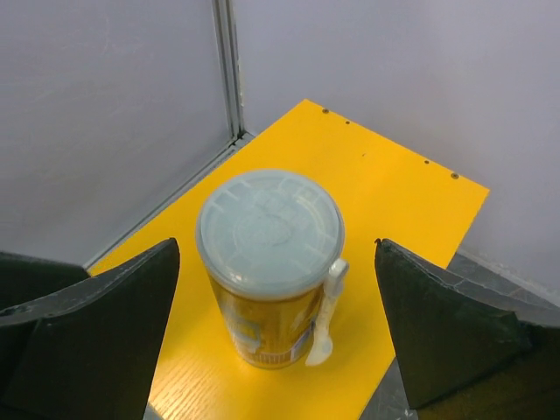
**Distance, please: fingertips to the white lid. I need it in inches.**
0.4 inches

